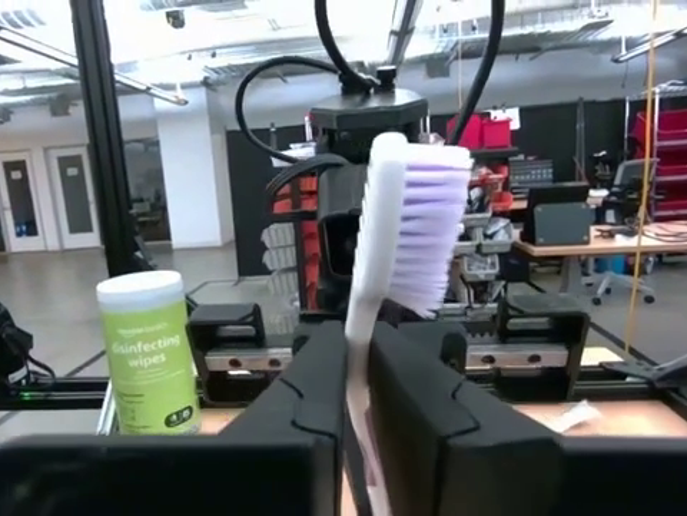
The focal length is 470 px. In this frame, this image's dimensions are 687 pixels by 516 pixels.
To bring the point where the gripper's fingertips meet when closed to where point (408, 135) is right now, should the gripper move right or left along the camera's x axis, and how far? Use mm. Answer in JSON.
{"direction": "right", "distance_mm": 34}

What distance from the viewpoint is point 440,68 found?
193.87 inches

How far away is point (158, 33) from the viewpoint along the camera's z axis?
405.2 centimetres

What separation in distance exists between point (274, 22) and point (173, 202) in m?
2.345

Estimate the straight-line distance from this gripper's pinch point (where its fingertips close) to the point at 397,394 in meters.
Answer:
0.034

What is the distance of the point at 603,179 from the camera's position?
385.3 cm

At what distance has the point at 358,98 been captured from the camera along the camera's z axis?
268 millimetres

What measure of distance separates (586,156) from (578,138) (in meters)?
0.192

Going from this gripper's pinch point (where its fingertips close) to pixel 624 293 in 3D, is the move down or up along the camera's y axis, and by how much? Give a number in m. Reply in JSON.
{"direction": "down", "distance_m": 0.247}

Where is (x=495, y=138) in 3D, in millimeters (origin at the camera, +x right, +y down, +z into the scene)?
(700, -554, 2190)

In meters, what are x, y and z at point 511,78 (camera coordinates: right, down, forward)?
(1.712, -1.844, 4.851)

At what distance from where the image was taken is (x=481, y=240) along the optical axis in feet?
7.012

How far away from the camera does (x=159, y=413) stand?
55.4cm

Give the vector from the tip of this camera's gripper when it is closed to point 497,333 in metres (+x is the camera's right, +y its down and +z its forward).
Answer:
(0.071, 0.017, 0.117)

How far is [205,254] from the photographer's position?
5.391 meters

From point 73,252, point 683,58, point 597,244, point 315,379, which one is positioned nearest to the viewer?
point 315,379

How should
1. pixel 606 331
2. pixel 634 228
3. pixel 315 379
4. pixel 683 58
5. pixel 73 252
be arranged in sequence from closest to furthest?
pixel 315 379 → pixel 634 228 → pixel 606 331 → pixel 683 58 → pixel 73 252

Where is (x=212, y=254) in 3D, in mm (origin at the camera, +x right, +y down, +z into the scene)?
(-1566, -42, 5379)

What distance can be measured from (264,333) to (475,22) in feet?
16.858

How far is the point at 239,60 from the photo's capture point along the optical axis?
4984mm

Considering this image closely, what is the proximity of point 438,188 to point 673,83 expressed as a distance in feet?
18.938

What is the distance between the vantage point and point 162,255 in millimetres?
5382

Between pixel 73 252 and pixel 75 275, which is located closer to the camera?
pixel 75 275

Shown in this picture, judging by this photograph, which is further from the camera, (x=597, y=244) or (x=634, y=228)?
(x=634, y=228)

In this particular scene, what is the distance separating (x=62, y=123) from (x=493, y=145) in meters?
4.823

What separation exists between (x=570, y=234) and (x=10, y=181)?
5.673m
